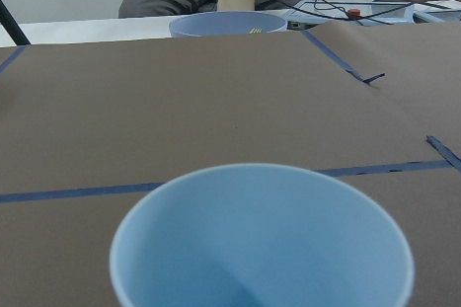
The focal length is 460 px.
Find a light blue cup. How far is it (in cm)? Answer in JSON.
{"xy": [248, 268], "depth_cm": 16.1}
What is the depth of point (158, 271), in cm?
14.2
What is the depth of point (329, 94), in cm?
44.4
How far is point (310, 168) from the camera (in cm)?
32.1
